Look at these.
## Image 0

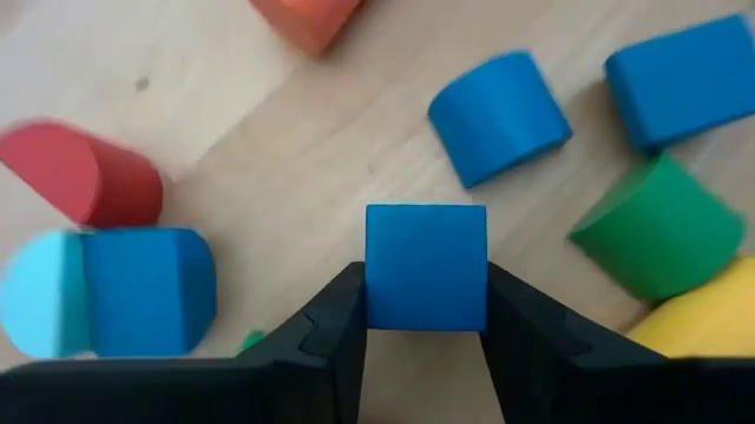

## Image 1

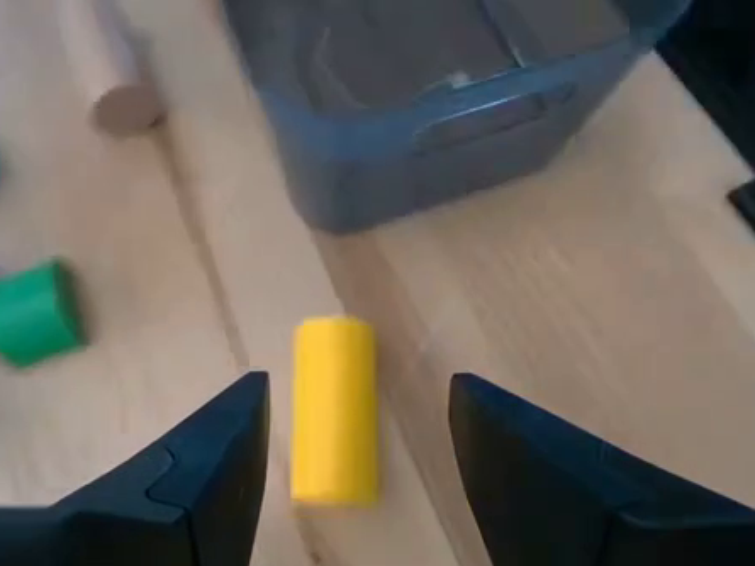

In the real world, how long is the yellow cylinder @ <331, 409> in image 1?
It's about 0.063 m long.
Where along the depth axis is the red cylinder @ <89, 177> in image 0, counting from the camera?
I'd estimate 0.107 m.
